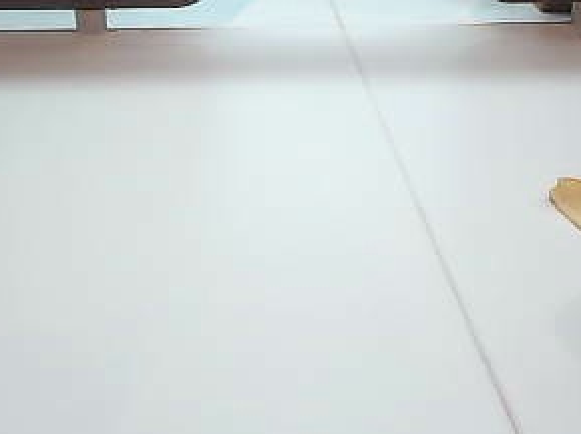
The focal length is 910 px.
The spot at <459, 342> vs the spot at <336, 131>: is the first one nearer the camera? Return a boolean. True
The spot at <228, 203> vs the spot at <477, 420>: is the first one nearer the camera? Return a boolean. False
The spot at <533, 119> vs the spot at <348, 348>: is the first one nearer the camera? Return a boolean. False
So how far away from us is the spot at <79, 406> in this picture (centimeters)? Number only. 35.3
